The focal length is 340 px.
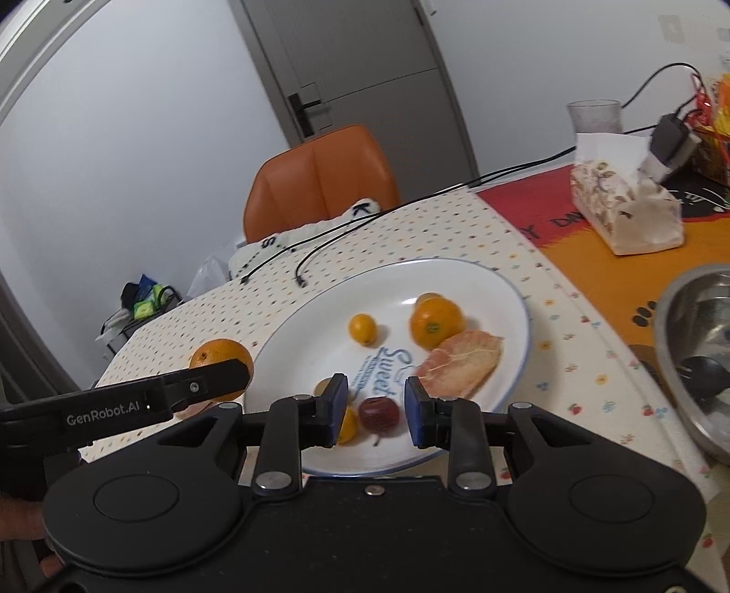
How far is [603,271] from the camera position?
257 mm

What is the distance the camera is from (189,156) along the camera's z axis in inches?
58.89

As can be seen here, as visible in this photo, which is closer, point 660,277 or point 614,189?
point 660,277

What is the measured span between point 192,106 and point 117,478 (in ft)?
6.252

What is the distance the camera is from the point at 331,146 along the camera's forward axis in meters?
0.859

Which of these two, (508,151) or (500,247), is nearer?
(500,247)

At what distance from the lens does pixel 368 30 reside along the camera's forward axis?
1.291 m

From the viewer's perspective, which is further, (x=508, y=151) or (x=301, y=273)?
(x=508, y=151)

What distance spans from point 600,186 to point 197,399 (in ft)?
1.213

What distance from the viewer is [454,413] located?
3.47 inches

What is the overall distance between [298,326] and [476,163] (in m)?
1.695

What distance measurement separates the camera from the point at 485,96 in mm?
1203

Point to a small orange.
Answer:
(347,424)

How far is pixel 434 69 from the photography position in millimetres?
1425

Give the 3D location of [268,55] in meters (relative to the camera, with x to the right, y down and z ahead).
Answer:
(-0.526, -1.206, 1.293)

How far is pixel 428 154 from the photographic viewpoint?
5.436 ft

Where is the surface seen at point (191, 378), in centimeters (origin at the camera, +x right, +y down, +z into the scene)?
(-8.1, 3.4, 13.2)

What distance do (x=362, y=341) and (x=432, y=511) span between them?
22.9 centimetres
